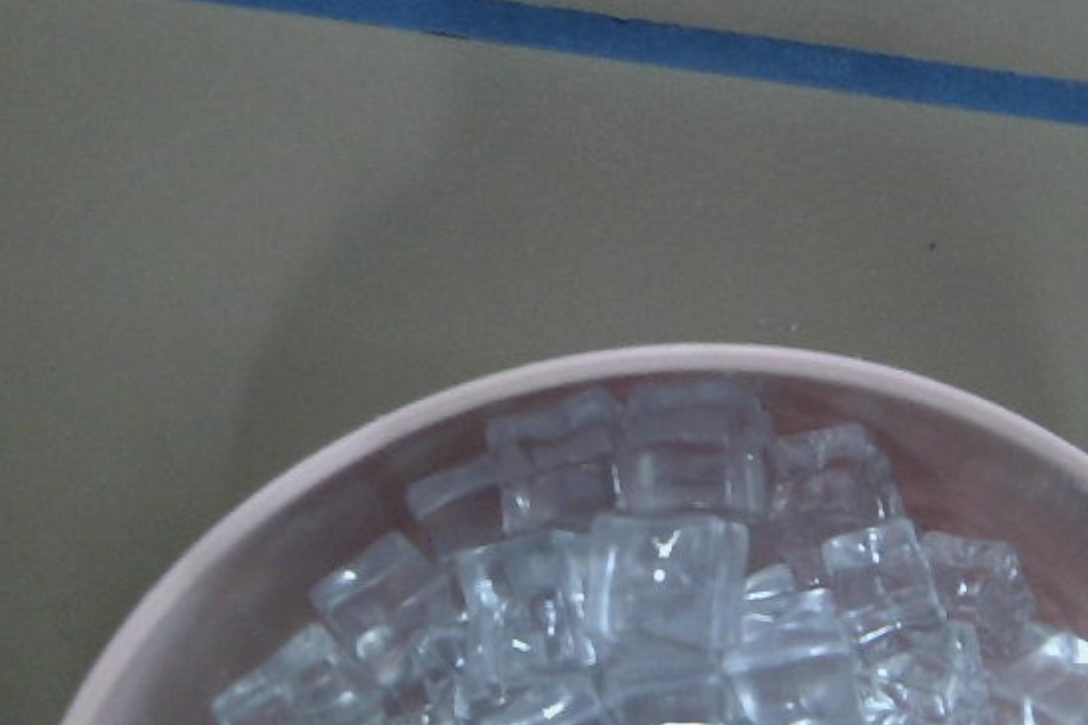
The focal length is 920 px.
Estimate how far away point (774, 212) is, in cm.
22.2
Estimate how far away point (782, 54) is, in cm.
21.8
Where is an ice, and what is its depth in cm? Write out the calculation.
Location: (666, 576)
Opposite edges: (589, 578), (743, 583)
Size in pixels = sqrt((743 - 589)**2 + (583 - 578)**2) = 154 px
Actual size ~ 2.8 cm
Depth = focal length * actual size / size in pixels = 920 * 2.8 / 154 = 16.7 cm
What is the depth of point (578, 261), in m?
0.222
